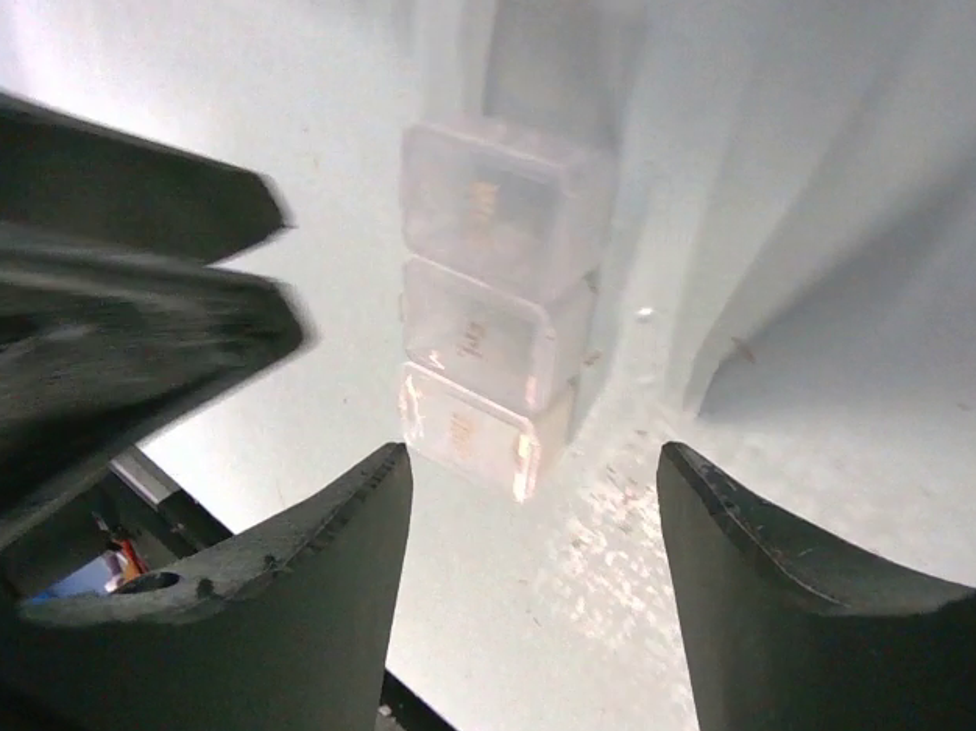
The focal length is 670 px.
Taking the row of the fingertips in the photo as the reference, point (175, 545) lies below it.
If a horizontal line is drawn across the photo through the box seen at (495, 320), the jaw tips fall below it.
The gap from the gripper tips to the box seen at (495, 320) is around 3.1 cm.
